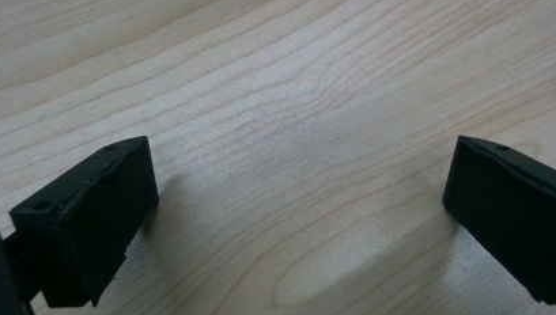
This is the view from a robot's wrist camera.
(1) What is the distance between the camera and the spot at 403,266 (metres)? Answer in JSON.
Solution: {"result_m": 0.086}
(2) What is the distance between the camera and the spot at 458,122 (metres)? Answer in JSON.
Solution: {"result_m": 0.105}
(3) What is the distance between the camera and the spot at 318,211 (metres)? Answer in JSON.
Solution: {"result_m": 0.092}
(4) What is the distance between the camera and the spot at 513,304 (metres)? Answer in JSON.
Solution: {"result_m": 0.082}
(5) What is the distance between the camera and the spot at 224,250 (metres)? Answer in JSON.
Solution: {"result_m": 0.088}
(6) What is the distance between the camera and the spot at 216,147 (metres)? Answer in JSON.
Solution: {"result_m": 0.100}
